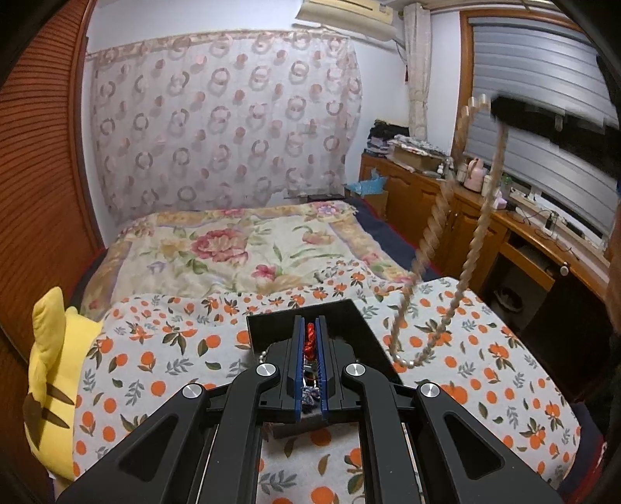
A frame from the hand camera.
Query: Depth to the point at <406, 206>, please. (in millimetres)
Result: 1677 mm
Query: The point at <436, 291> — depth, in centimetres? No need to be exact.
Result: 40 cm
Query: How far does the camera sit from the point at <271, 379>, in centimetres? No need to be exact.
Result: 7 cm
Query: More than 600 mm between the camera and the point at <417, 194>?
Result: Yes
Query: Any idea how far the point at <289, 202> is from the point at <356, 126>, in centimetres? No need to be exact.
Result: 95 cm
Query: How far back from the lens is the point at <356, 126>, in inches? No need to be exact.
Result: 74 in
